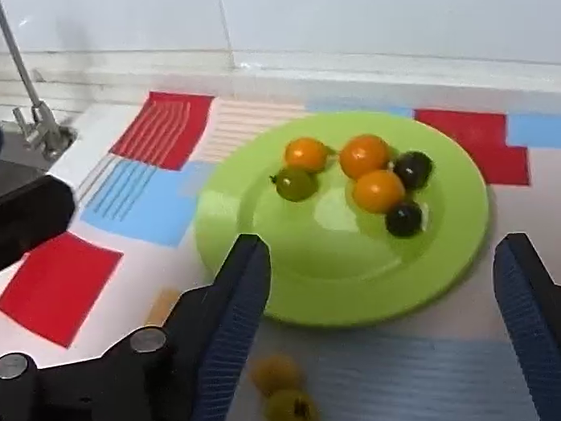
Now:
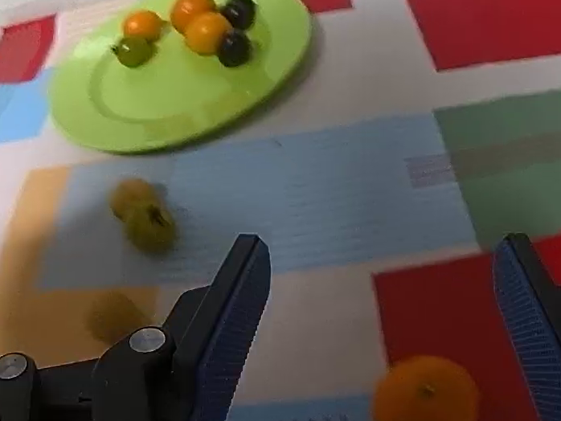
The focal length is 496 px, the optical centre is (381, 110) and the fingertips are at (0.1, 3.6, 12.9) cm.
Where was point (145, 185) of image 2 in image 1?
[294, 371]
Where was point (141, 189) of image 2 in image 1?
[289, 374]
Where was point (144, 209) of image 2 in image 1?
[291, 401]
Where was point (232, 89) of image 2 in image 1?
[394, 266]
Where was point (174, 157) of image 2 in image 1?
[325, 340]
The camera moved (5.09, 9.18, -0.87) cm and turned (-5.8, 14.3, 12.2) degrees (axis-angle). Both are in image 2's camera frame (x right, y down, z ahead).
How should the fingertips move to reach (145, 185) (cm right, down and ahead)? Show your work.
Match in image 1: (294, 371)
Lens distortion: too large to triangulate
Estimated depth ≈ 25.7 cm
Right of the camera ≈ -13.4 cm
Down from the camera ≈ 4.3 cm
From the fingertips = (right, down, depth) - fingertips = (-13.4, 4.3, 25.7) - (0.1, 3.6, 12.9) = (-13.5, 0.7, 12.8) cm
Between the fingers? no
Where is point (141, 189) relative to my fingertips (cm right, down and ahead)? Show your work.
Match in image 1: (289, 374)
Lens distortion: too large to triangulate
Estimated depth ≈ 25.3 cm
Right of the camera ≈ -13.5 cm
Down from the camera ≈ 4.4 cm
From the fingertips = (right, down, depth) - fingertips = (-13.5, 4.4, 25.3) - (0.1, 3.6, 12.9) = (-13.6, 0.8, 12.4) cm
Between the fingers? no
